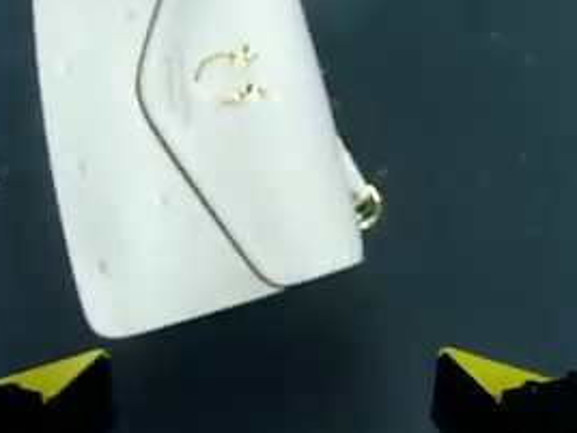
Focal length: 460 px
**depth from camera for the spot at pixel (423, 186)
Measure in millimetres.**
271 mm.

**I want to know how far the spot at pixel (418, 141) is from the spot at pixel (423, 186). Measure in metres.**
0.028 m.

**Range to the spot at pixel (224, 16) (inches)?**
7.8 in.

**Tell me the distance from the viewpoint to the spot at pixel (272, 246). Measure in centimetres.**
19.8 cm.

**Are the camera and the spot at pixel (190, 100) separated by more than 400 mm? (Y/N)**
N.

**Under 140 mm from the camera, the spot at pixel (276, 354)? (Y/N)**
N.

